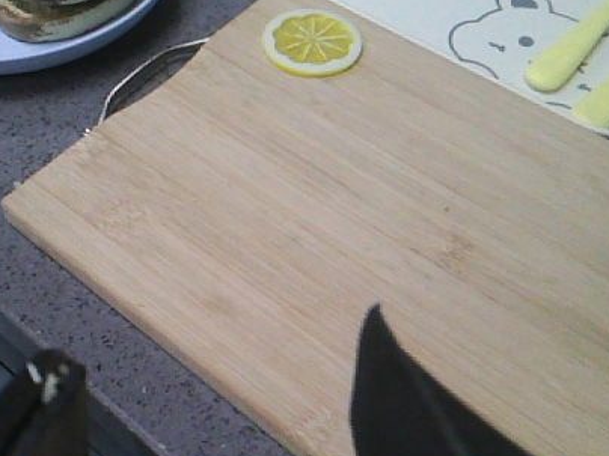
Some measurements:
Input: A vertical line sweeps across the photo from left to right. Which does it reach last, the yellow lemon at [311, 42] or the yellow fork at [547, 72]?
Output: The yellow fork
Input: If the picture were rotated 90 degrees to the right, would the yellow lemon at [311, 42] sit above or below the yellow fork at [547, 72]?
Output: Above
